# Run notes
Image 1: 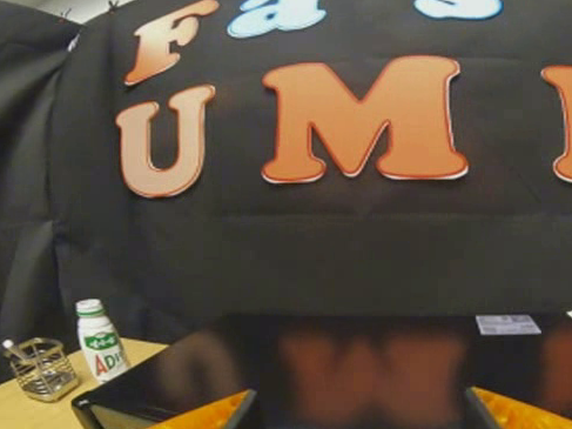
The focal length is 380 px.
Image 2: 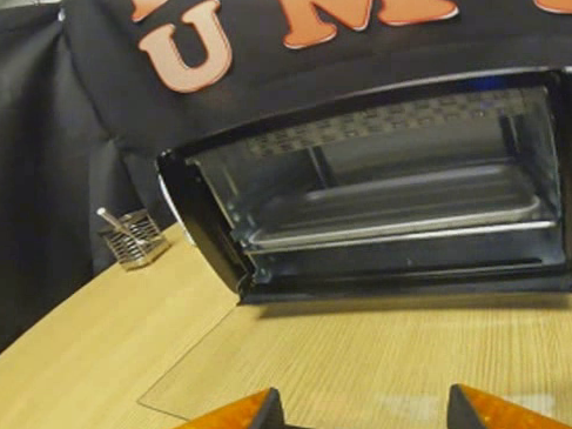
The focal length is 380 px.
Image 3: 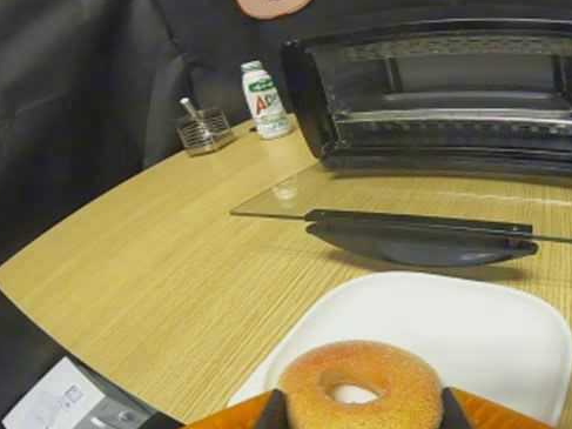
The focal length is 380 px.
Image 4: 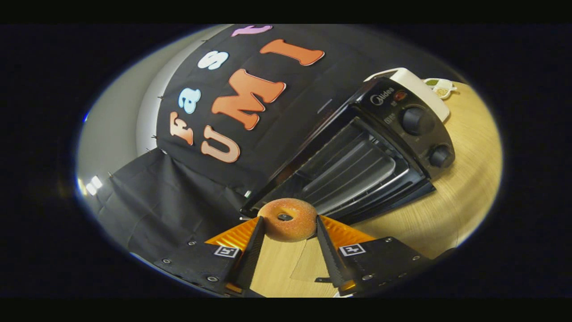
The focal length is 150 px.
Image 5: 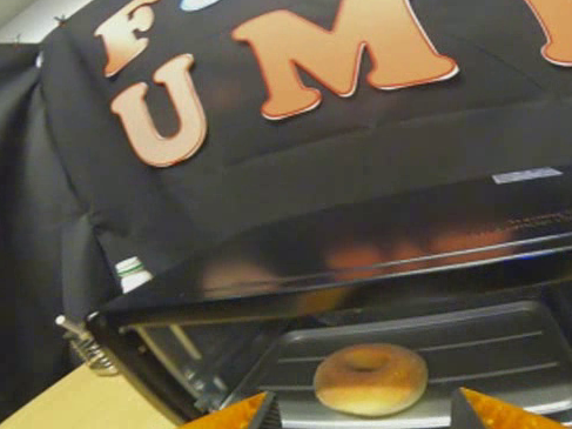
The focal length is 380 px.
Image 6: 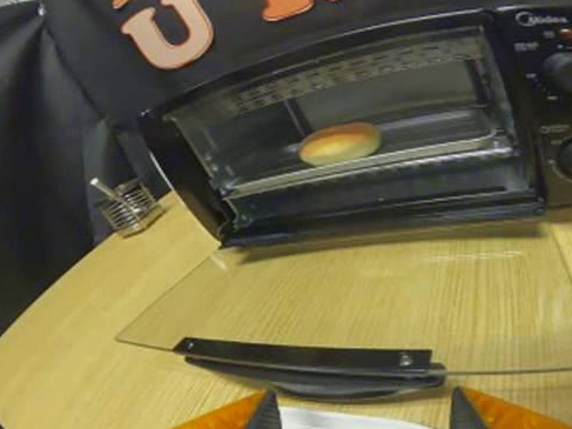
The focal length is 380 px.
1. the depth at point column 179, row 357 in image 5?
Point column 179, row 357 in image 5 is at a depth of 25.5 cm.
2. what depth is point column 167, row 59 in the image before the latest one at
As far as I can tell, point column 167, row 59 in the image before the latest one is 77.6 cm from the camera.
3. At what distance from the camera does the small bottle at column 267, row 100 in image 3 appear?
The range from the camera to the small bottle at column 267, row 100 in image 3 is 67.4 cm.
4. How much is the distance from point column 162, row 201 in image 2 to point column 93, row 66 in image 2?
The estimated distance from point column 93, row 66 in image 2 to point column 162, row 201 in image 2 is 53.9 cm.
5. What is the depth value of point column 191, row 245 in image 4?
The picture puts point column 191, row 245 in image 4 at a depth of 6.7 cm.
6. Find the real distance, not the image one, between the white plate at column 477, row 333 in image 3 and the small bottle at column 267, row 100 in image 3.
The distance of the white plate at column 477, row 333 in image 3 from the small bottle at column 267, row 100 in image 3 is about 60.4 cm.
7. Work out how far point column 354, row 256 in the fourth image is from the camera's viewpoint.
The camera sees point column 354, row 256 in the fourth image at a depth of 6.2 cm.
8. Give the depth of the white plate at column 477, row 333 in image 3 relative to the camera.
Looking through the camera, the white plate at column 477, row 333 in image 3 is about 17.4 cm away.
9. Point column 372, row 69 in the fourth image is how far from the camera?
As far as I can tell, point column 372, row 69 in the fourth image is 41.3 cm from the camera.
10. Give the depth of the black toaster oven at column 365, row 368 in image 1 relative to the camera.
From where the picture was taken, the black toaster oven at column 365, row 368 in image 1 is about 22.3 cm away.
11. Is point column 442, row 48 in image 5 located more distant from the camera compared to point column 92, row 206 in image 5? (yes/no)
no
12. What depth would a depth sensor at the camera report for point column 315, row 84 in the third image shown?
Measured from the camera, point column 315, row 84 in the third image shown is 38.9 cm away.
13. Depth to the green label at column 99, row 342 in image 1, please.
As far as I can tell, the green label at column 99, row 342 in image 1 is 42.9 cm from the camera.
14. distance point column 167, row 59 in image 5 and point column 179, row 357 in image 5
The Euclidean distance from point column 167, row 59 in image 5 to point column 179, row 357 in image 5 measures 76.1 cm.
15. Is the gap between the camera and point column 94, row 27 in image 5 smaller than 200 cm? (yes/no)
yes
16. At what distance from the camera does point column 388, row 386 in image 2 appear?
Relative to the camera, point column 388, row 386 in image 2 sits at a depth of 21.8 cm.
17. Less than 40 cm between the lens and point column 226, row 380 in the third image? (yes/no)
yes
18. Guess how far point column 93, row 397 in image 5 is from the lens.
As far as I can tell, point column 93, row 397 in image 5 is 50.6 cm from the camera.
